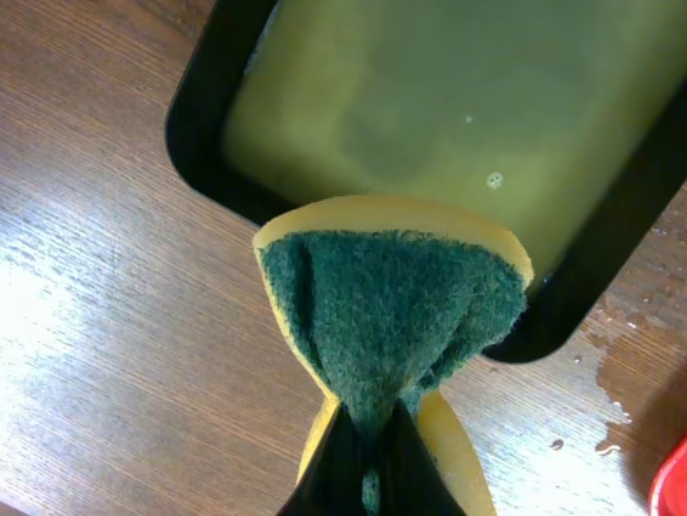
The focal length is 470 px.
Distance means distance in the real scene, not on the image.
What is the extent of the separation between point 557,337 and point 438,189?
8.5cm

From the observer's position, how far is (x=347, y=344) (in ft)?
0.282

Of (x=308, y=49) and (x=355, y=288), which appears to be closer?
(x=355, y=288)

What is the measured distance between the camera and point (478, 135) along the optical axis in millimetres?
212

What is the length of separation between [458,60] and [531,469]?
0.217m

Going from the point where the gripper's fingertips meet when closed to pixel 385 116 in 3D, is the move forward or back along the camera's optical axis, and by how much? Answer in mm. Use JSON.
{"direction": "forward", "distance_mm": 121}

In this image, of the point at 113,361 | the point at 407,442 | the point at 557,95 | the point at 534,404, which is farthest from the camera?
the point at 113,361

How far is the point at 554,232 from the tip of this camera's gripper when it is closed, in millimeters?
161

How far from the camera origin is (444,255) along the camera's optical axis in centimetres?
8.8

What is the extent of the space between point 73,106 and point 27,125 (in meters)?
0.027

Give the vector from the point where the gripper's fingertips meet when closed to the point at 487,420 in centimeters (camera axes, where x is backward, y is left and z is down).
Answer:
(-15.1, -7.2, 5.4)

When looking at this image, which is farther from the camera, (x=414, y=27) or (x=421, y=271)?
(x=414, y=27)

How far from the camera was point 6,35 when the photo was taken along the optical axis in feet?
0.777

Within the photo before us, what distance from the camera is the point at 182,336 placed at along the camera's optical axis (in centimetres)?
26.0

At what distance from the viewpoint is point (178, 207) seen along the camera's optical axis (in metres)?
0.244

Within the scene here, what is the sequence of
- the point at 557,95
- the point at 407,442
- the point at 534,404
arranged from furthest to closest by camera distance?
the point at 534,404, the point at 557,95, the point at 407,442

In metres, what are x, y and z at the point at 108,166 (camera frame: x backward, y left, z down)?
(-0.245, 0.119, -0.046)

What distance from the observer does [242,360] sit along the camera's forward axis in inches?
10.18

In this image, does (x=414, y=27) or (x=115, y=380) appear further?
(x=115, y=380)

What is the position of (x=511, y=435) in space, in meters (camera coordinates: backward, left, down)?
(-0.246, -0.092, 0.096)

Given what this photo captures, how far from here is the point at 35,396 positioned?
0.283 m

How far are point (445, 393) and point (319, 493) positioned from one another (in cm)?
20.0

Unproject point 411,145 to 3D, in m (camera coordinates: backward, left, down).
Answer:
(-0.217, -0.032, -0.053)

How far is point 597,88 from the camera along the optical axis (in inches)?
7.88

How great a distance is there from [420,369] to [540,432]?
19.7 centimetres

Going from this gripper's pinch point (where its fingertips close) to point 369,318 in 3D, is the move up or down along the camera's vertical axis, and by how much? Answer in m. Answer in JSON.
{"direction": "up", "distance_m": 0.023}

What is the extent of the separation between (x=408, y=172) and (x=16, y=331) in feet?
0.778
